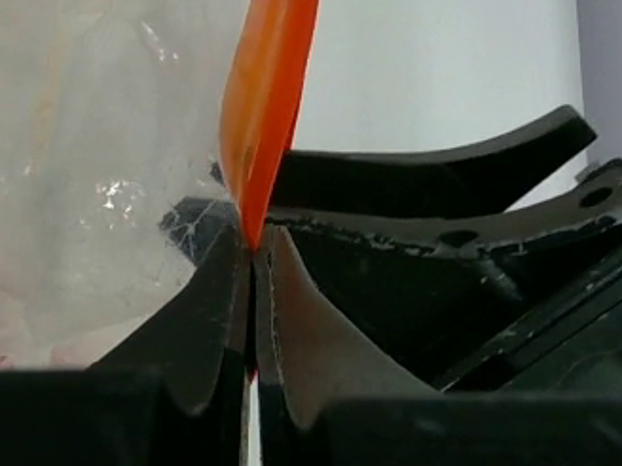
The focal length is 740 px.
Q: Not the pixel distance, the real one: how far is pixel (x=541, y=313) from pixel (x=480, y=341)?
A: 1.8 centimeters
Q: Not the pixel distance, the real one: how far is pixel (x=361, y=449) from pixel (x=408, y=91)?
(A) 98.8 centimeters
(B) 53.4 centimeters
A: B
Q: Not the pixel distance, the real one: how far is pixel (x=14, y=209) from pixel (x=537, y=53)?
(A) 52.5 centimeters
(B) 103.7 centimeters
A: A
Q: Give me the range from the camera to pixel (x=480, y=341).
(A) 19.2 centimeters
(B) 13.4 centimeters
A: A
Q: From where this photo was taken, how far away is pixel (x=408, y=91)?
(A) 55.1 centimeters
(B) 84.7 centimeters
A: A
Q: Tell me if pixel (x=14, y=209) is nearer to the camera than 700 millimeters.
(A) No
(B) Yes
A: B
